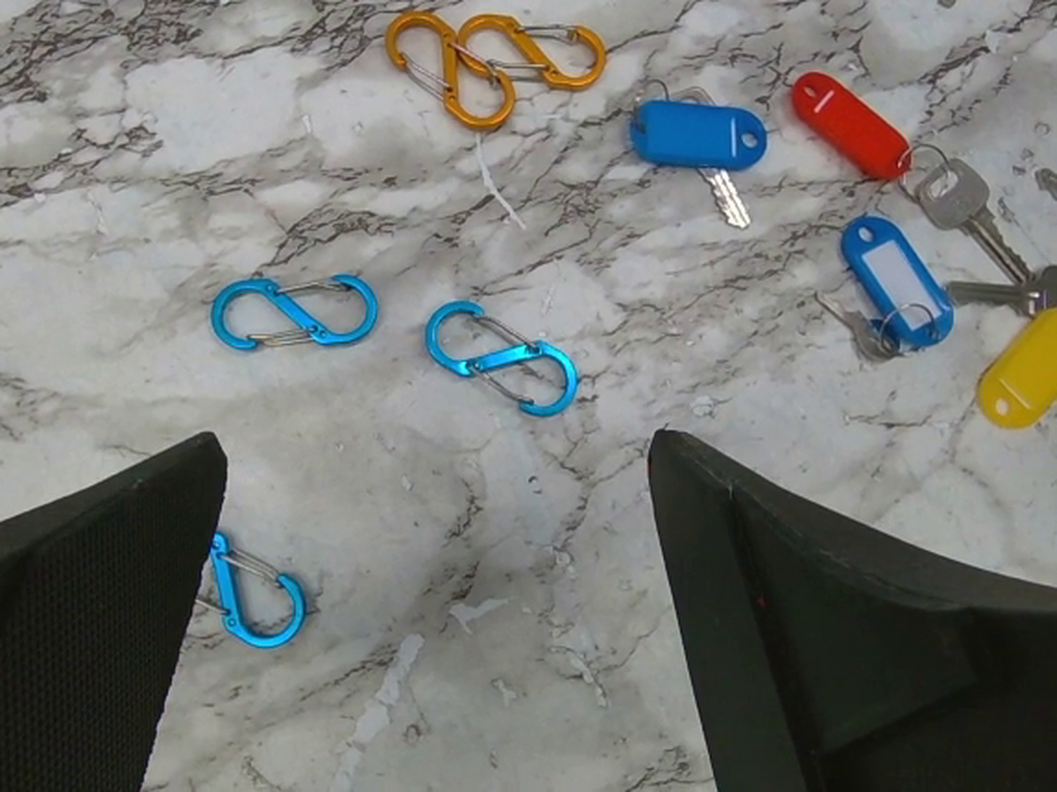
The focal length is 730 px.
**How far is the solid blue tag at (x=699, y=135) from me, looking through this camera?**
0.244 m

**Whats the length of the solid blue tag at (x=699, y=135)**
0.049 m

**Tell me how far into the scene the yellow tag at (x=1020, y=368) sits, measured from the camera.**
0.240 m

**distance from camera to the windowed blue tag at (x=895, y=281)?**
0.242 m

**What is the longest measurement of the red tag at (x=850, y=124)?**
0.050 m

